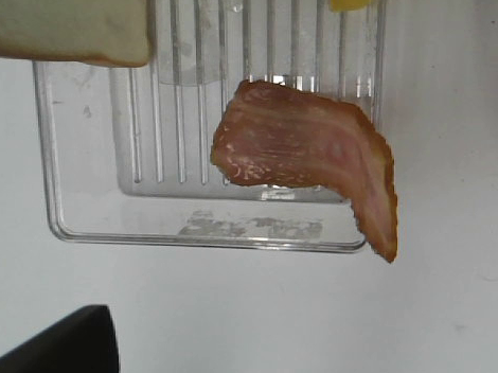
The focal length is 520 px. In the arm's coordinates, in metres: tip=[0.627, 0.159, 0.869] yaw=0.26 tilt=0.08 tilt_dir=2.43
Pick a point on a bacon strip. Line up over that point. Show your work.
Bacon strip: at (308, 156)
Where the gripper would land: (334, 190)
Gap right in the picture ≈ -0.013 m
Gap up in the picture ≈ 0.015 m
Picture right, in the arm's axes = (cos(yaw), sin(yaw)) = (cos(0.26), sin(0.26)) = (0.966, 0.257)
Picture up, in the arm's axes = (-sin(yaw), cos(yaw)) = (-0.257, 0.966)
Move = gap right * picture right + gap up * picture up = -0.013 * (0.966, 0.257) + 0.015 * (-0.257, 0.966) = (-0.016, 0.011) m
Target = tip + move = (0.627, 0.159) + (-0.016, 0.011) = (0.611, 0.170) m
Distance to move = sqrt((-0.016)^2 + 0.011^2) = 0.019 m
Already lined up (within 0.02 m)? 0.019 < 0.02, so yes
